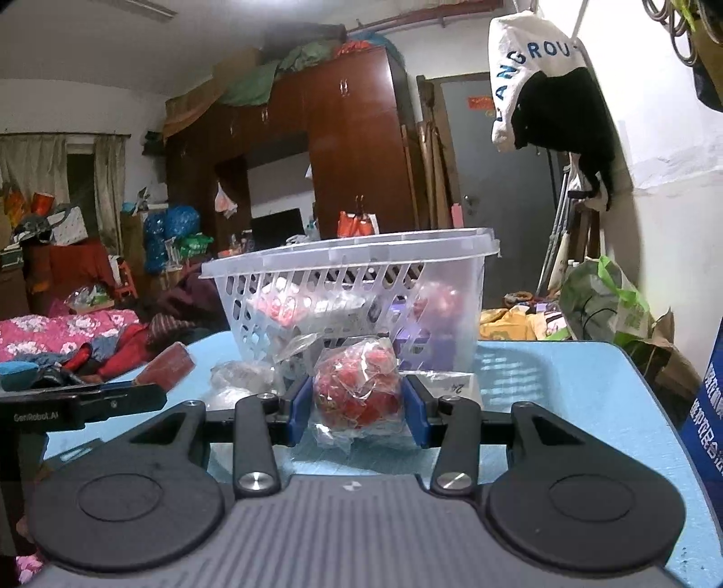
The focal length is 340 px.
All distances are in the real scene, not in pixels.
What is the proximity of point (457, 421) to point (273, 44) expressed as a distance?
11.822 ft

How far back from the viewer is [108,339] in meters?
1.06

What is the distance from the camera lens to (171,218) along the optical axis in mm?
2949

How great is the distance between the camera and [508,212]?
2.41m

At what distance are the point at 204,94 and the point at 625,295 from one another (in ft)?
12.83

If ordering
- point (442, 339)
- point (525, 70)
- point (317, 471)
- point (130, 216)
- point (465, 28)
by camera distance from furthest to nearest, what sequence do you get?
1. point (130, 216)
2. point (465, 28)
3. point (525, 70)
4. point (442, 339)
5. point (317, 471)

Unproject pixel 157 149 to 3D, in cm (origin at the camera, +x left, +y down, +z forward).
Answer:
(249.0, -188.8, 334.9)

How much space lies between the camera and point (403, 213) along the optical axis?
241.2 centimetres

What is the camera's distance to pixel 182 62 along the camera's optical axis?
2.75 m

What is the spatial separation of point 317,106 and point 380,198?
97.4 centimetres

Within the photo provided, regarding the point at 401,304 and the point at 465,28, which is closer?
the point at 401,304

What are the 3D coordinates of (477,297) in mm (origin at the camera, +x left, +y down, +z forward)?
(-95, -3, 256)

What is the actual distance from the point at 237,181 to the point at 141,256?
1.35 meters

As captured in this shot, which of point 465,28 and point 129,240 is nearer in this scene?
point 465,28

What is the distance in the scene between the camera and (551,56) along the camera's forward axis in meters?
0.90

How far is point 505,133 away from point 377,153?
59.67 inches

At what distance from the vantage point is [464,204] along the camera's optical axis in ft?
8.29

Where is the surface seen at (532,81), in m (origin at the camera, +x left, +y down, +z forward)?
(-0.625, -0.784, 0.892)

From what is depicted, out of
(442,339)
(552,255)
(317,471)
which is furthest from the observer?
(552,255)

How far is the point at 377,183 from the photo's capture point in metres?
2.43

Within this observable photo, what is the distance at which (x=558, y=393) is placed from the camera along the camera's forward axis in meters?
0.24

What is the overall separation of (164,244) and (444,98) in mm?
2974

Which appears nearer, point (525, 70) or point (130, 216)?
point (525, 70)
